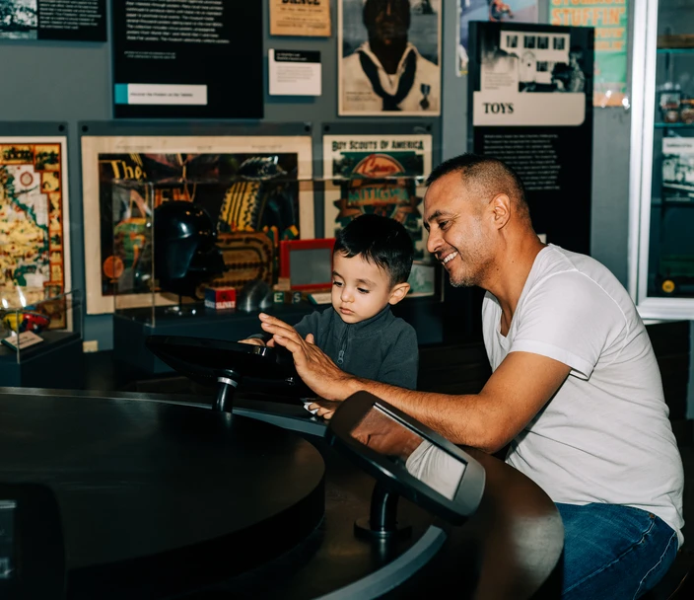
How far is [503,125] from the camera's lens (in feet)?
13.5

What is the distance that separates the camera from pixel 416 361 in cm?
224

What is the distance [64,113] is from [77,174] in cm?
22

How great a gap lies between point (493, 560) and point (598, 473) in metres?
0.69

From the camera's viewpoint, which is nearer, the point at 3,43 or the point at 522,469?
the point at 522,469

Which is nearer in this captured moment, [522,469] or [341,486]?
[341,486]

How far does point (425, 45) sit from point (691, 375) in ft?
6.24

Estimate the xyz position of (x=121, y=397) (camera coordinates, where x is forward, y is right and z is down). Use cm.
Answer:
(189, -44, 19)

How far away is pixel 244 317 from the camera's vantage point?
3.42m

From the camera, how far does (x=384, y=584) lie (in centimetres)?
113

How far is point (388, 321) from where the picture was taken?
2326 mm

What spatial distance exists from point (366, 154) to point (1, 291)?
1701mm

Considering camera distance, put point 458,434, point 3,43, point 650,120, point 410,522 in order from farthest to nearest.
point 650,120 → point 3,43 → point 458,434 → point 410,522

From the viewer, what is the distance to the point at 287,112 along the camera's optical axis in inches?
158

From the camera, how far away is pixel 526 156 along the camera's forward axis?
4180 mm

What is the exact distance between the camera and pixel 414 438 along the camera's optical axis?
1.28m

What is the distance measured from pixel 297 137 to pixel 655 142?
1.68 metres

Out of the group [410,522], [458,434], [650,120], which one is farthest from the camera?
[650,120]

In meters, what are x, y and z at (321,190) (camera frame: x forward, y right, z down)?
(3.74, -0.10, -0.42)

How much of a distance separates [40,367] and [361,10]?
2036 millimetres

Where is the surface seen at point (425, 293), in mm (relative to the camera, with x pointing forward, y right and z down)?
(3803, 305, -25)

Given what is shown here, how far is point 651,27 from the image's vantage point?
426cm

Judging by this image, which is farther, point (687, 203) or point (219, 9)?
point (687, 203)
